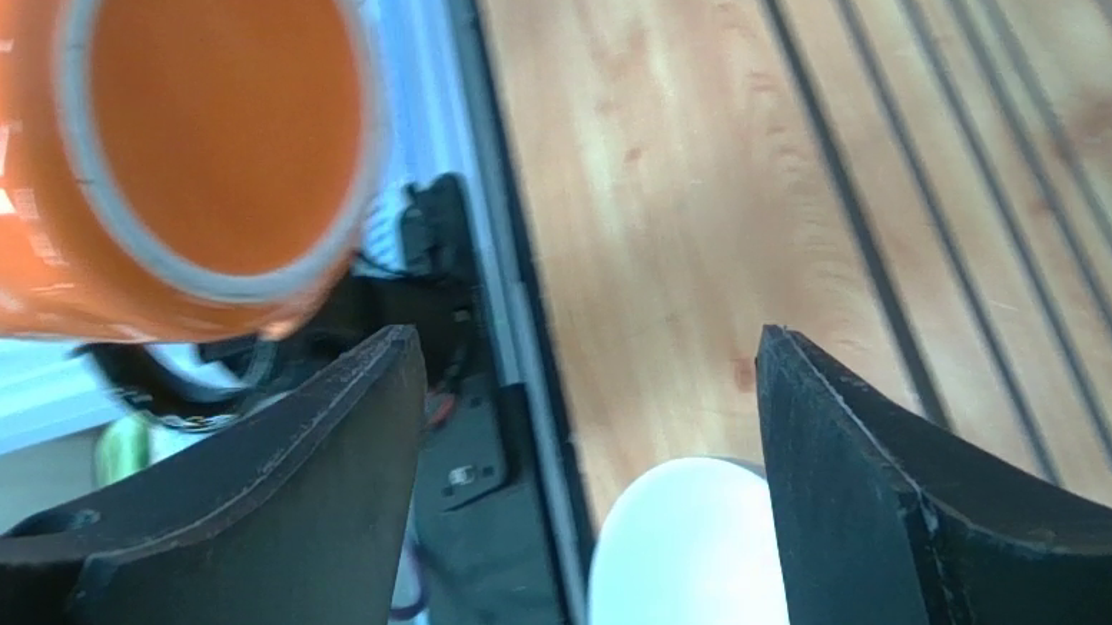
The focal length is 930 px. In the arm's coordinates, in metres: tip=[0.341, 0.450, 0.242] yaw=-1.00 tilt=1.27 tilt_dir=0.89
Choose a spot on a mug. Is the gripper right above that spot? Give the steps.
Mug: at (30, 83)
Where the gripper would land: (1081, 410)
Gap right in the picture ≈ -0.027 m
Gap up in the picture ≈ 0.032 m
Picture right, in the arm's axes = (cos(yaw), sin(yaw)) = (cos(-1.00), sin(-1.00)) = (0.540, -0.841)
Picture up, in the arm's axes = (-sin(yaw), cos(yaw)) = (0.841, 0.540)
Move = gap right × picture right + gap up × picture up = -0.027 × (0.540, -0.841) + 0.032 × (0.841, 0.540) = (0.012, 0.040) m
Target = tip + move = (0.341, 0.450) + (0.012, 0.040) = (0.353, 0.490) m
Distance to move = √(0.012² + 0.040²) = 0.042 m
Lined up (within 0.02 m)? 0.042 ≥ 0.02, so no
